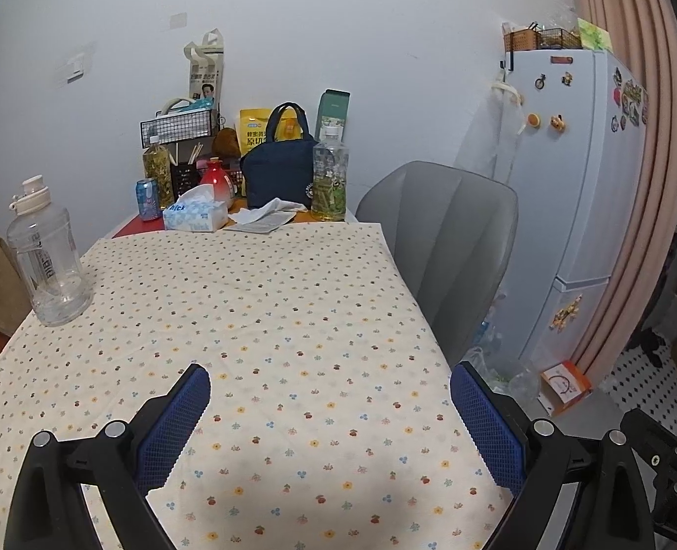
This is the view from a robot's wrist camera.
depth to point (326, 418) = 26.6cm
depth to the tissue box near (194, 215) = 61.3cm
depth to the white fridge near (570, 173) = 77.5cm
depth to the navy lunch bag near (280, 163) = 73.4cm
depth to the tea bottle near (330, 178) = 69.2cm
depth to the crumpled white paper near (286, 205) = 76.6cm
